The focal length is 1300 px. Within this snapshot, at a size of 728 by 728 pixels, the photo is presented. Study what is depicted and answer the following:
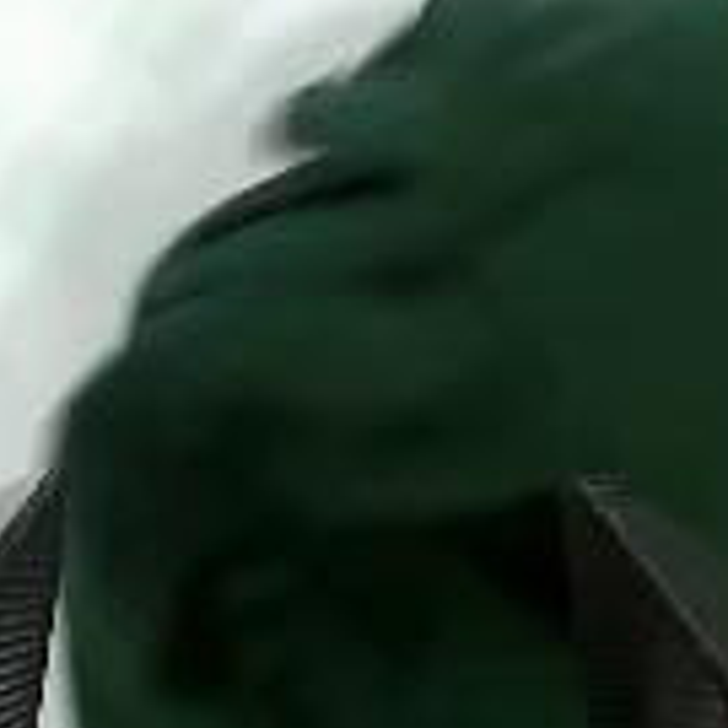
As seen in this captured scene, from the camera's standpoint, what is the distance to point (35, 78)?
17.59 inches

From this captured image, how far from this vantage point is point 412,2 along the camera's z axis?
44.2cm

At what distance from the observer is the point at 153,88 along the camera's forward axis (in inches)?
17.49

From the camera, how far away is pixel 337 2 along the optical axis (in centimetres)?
44.4

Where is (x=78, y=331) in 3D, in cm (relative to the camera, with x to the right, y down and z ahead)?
(-9.7, -1.1, 43.7)

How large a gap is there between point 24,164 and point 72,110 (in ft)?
0.083

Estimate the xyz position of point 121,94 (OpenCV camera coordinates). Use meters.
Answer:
(-0.084, -0.094, 0.445)

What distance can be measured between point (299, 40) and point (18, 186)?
0.109 metres

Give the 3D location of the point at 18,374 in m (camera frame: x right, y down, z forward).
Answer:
(-0.117, 0.004, 0.437)

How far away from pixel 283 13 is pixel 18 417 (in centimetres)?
16.6

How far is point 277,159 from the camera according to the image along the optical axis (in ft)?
1.439

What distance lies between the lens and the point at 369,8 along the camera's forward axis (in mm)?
443

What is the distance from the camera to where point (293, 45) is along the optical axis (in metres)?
0.443

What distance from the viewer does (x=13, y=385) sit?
17.21 inches

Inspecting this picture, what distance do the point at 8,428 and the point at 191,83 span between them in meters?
0.134

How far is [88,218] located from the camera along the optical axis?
0.441 m
